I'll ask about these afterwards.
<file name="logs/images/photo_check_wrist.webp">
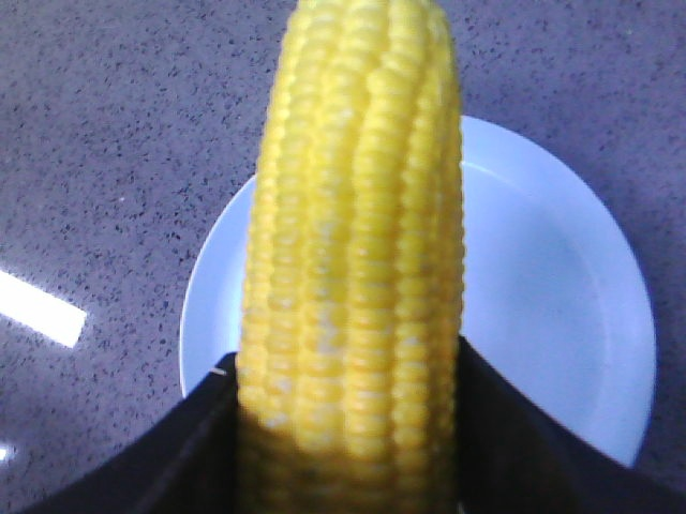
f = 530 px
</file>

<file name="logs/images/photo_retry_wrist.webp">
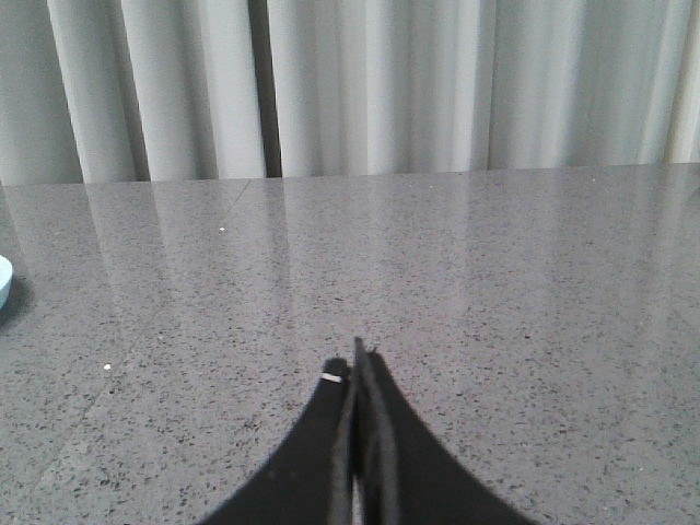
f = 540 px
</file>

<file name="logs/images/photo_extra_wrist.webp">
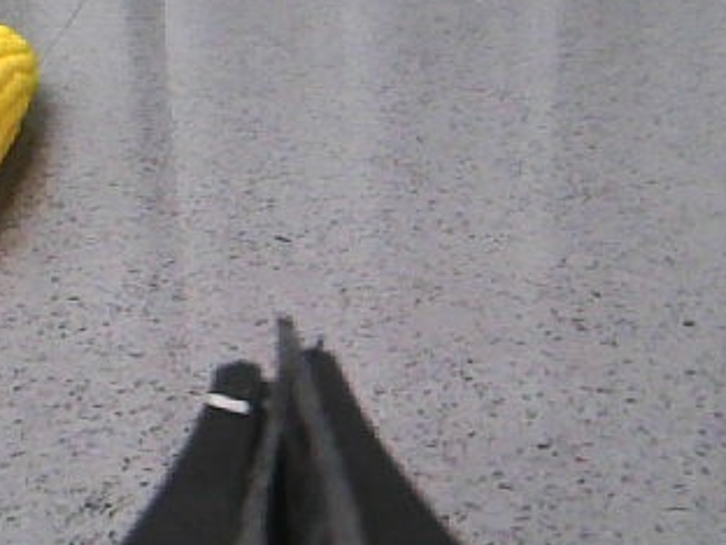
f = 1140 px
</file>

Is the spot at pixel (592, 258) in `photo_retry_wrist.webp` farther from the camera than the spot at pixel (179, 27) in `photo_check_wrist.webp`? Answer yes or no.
Yes.
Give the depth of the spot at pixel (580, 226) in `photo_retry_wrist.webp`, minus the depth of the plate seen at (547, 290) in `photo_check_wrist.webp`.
0.281 meters.
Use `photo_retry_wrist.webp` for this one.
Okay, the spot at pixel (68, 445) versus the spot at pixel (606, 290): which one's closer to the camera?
The spot at pixel (68, 445).
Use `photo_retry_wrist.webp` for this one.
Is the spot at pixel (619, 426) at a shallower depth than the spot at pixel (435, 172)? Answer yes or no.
Yes.
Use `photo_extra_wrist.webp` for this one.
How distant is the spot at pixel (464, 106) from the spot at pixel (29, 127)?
0.183 meters.
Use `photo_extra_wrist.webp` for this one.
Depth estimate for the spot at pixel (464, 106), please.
0.482 meters.
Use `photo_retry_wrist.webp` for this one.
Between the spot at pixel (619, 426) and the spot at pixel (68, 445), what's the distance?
0.251 meters.
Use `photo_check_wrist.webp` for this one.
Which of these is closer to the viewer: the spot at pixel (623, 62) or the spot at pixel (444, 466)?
The spot at pixel (444, 466).
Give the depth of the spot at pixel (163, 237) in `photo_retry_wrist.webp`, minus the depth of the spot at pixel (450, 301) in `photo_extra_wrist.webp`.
0.167 meters.
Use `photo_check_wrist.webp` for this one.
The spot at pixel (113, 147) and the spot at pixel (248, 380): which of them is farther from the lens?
The spot at pixel (113, 147).
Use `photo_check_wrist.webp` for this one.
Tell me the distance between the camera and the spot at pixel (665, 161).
0.218 meters.
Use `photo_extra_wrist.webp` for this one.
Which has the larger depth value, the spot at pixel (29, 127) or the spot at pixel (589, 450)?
The spot at pixel (29, 127).
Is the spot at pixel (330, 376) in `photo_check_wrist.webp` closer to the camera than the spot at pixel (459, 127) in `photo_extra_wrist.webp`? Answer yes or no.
Yes.
